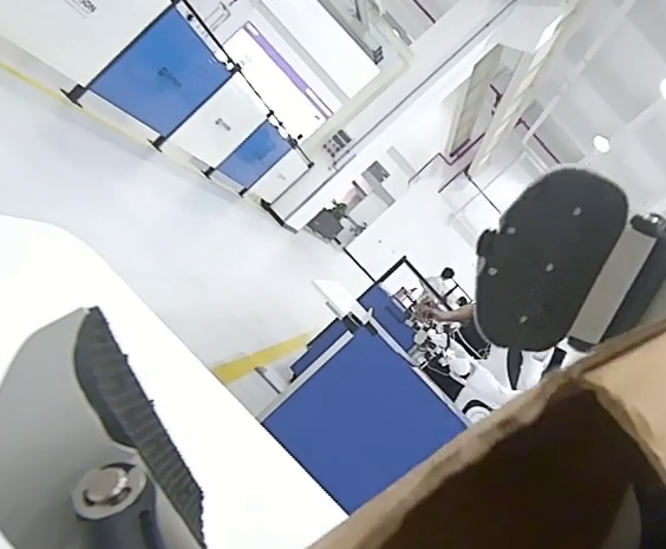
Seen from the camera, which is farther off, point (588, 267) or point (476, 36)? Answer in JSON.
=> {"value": "point (476, 36)"}
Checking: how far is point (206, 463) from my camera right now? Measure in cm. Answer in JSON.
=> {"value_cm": 50}
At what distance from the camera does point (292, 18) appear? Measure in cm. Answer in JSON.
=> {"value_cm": 658}
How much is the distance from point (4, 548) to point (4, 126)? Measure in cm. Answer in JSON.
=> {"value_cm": 312}
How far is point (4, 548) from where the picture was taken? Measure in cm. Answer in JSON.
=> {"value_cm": 29}
